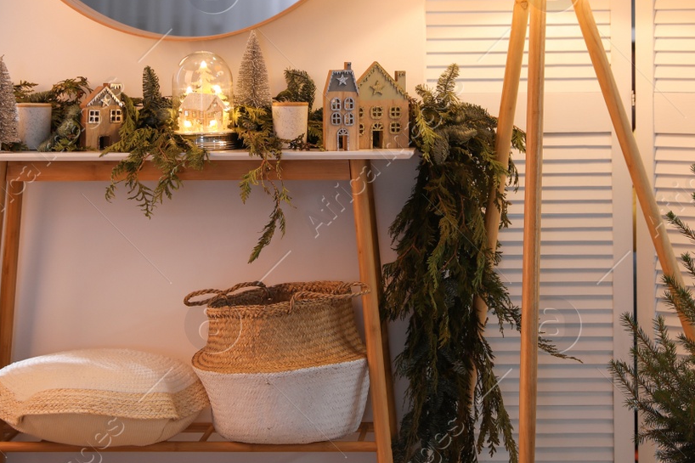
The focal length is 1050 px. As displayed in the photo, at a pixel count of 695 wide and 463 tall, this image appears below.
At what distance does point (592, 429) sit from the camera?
8.28 feet

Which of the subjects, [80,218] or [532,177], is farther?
[80,218]

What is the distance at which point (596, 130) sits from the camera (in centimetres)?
245

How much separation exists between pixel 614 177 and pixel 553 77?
28 centimetres

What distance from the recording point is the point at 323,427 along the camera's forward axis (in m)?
2.27

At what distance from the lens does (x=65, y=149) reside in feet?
7.49

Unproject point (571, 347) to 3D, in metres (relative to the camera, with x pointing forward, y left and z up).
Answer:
(2.51, -0.53, -0.27)

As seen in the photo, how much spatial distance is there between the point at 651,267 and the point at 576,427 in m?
0.42

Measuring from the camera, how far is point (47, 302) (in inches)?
101

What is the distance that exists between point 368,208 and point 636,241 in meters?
0.69

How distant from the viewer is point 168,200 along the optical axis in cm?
250

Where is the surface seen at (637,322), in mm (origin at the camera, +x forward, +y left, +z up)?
(2488, -689, -215)

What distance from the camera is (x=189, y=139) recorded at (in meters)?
2.22

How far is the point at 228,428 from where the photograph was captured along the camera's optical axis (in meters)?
2.28

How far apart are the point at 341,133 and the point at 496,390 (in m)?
0.66

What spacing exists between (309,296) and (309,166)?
1.07 feet

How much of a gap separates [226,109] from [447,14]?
0.57m

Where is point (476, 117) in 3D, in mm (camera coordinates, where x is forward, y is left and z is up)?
(2307, -286, 253)

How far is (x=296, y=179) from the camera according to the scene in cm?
226

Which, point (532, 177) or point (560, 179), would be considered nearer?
point (532, 177)
